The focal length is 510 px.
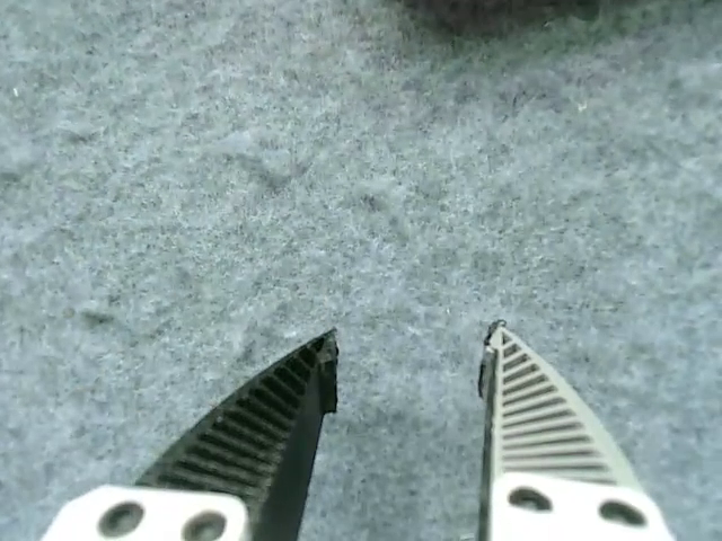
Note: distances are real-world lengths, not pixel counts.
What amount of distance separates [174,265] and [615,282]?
12.0cm

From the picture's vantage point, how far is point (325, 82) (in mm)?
147

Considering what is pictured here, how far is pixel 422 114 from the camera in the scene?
0.465 ft

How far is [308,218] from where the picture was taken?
5.64 inches

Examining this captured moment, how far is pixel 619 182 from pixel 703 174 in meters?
0.020

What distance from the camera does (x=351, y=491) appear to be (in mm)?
134

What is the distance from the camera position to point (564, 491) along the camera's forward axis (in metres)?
0.076

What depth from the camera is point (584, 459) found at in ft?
0.274

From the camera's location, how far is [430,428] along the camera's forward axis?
132 mm

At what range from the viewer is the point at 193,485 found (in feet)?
0.269

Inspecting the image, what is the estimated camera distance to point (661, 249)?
0.423 ft

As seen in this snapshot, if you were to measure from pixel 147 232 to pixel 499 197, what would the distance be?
10.1cm

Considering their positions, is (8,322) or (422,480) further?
(8,322)

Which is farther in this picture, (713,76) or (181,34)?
(181,34)

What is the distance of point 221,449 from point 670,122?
133 millimetres

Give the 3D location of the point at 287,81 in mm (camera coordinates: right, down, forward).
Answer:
(-21, -55, 149)

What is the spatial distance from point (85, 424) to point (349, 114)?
116 millimetres

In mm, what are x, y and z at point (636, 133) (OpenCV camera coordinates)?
(72, -35, 133)

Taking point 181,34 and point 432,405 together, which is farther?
point 181,34

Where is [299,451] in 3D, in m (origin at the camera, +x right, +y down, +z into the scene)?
(-0.012, 0.036, 0.100)

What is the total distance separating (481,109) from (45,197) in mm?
132
